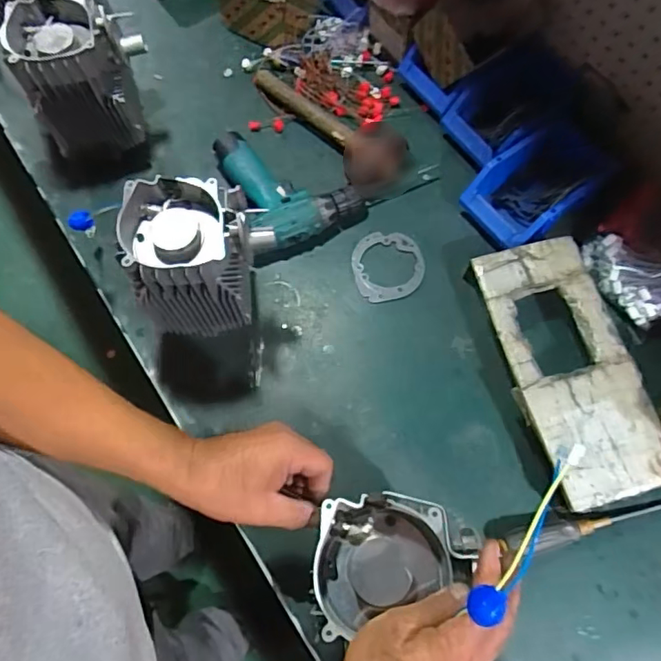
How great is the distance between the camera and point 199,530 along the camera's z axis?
127.5 cm

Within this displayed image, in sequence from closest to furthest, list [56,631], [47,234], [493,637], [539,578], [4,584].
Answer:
[4,584] → [56,631] → [493,637] → [539,578] → [47,234]

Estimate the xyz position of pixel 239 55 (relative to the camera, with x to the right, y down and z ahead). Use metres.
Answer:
(-0.153, -0.462, 0.890)

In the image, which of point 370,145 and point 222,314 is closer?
point 222,314

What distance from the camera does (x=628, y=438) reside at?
60.8 centimetres

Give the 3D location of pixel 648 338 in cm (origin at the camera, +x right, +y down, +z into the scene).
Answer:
(42.4, 1.1, 70.4)

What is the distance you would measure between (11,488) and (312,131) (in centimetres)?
69.3

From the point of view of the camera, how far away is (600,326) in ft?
2.166

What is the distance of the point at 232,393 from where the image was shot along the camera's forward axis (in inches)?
27.41

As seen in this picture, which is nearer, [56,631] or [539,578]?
[56,631]

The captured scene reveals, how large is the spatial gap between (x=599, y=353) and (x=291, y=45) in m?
0.673

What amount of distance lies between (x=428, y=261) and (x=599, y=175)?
25.3 centimetres

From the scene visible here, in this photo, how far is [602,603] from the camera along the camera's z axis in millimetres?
598

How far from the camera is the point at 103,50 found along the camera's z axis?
65.6 centimetres

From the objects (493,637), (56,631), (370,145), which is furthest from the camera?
(370,145)

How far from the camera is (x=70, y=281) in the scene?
63.66 inches

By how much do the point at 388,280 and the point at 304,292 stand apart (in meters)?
0.119

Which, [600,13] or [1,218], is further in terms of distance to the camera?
[1,218]

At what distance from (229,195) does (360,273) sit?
0.254 metres

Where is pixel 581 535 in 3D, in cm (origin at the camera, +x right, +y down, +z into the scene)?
(29.0, 23.6, 61.2)

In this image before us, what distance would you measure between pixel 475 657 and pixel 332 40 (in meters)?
0.890

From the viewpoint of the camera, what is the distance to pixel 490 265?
2.267 ft

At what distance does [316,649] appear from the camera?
584mm
